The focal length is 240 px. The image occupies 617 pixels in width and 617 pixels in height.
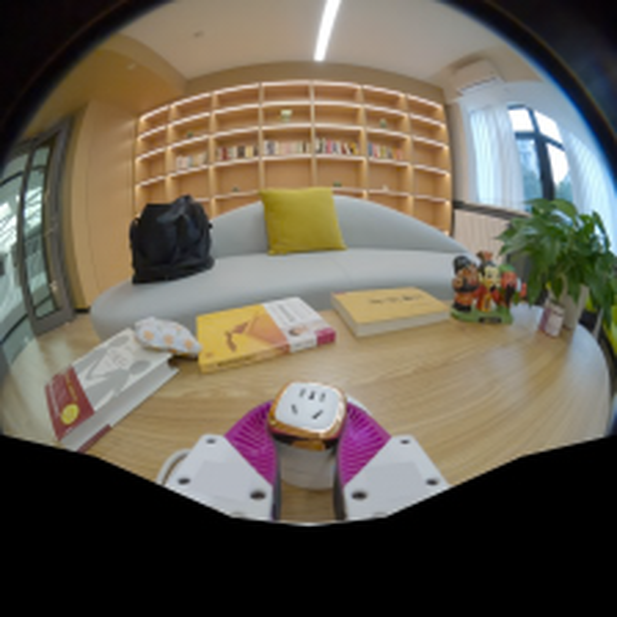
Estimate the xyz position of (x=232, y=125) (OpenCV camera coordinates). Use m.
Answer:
(-0.879, -2.104, 2.073)

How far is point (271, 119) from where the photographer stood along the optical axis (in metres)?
2.096

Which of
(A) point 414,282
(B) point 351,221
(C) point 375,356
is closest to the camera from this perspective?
(C) point 375,356

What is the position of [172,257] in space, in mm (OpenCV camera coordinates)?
(-529, -193, 812)

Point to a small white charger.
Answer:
[309,411]

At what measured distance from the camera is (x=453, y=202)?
2.554 m

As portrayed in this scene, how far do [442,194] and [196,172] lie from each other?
3.037m

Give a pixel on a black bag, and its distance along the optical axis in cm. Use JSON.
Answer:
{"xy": [169, 238], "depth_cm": 76.2}

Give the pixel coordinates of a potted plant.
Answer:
[566, 263]

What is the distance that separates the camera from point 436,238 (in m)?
1.316

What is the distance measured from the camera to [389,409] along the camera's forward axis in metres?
0.232

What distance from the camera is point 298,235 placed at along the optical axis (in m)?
1.160

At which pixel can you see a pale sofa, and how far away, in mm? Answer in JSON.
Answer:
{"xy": [387, 265], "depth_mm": 970}

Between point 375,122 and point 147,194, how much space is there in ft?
9.625

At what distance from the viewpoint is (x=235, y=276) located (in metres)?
0.850

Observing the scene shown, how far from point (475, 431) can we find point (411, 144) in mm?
3012

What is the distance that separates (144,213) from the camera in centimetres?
68.7

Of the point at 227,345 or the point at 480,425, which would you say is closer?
the point at 480,425

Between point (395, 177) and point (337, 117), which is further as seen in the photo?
point (395, 177)

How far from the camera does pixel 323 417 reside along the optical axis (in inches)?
4.69

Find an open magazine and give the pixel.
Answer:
(106, 378)

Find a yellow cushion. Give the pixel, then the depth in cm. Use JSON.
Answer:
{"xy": [304, 221], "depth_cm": 116.1}

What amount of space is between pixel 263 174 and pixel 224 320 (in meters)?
2.384
